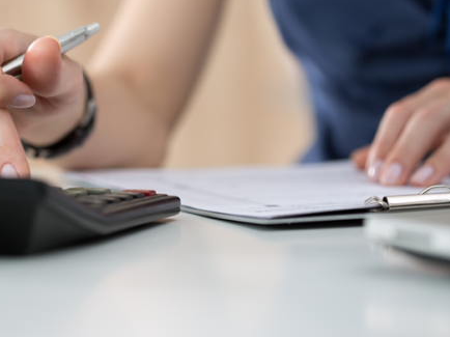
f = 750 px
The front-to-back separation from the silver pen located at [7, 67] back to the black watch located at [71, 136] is 19.5 cm.
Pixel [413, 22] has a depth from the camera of 73.9 cm.
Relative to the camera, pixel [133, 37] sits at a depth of 77.3 cm.
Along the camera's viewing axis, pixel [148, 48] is 77.5 cm out.
